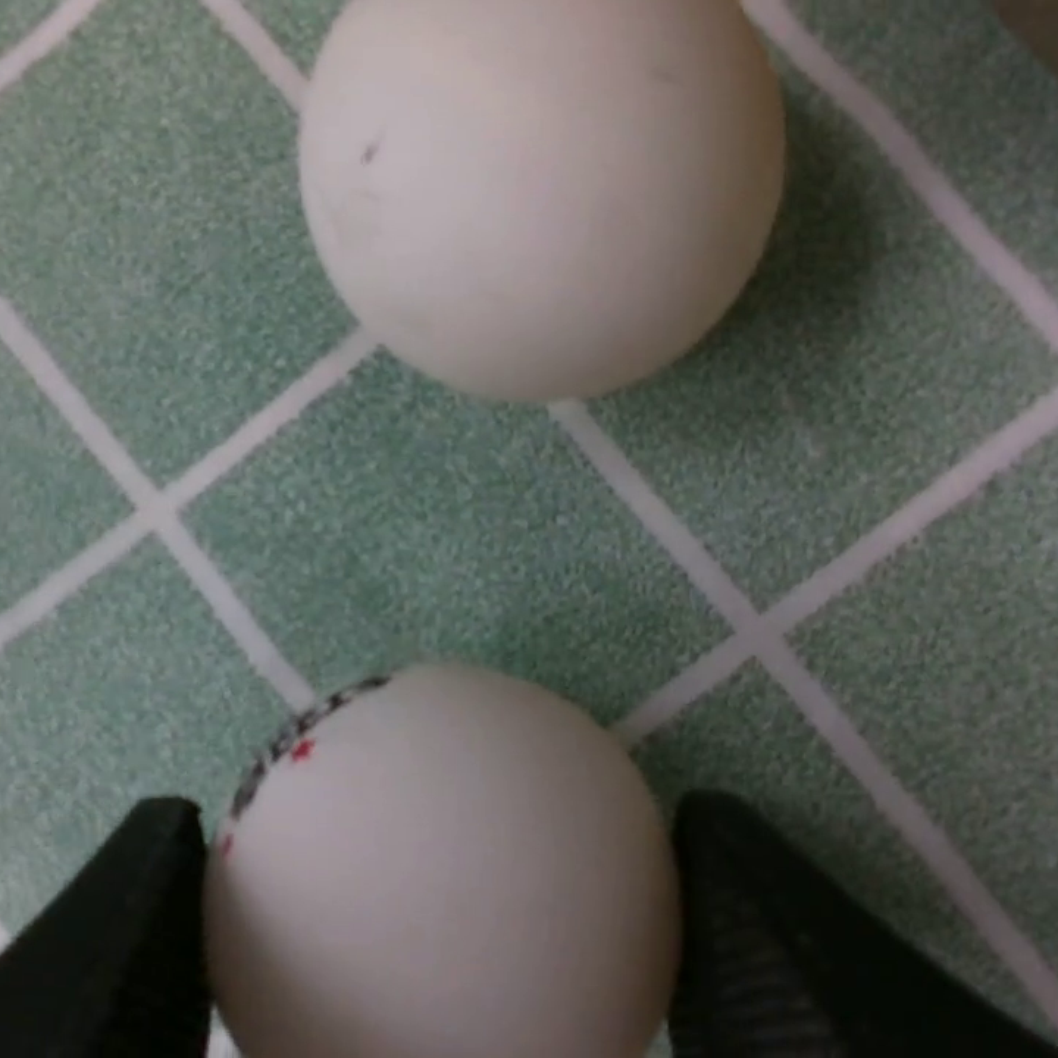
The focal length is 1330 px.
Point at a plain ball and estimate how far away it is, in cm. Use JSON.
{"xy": [541, 190], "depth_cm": 10.0}
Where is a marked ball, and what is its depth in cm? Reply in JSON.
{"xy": [444, 867], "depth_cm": 9.4}
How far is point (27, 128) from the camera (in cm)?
14.8
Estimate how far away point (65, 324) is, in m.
0.146
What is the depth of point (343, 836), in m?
0.096
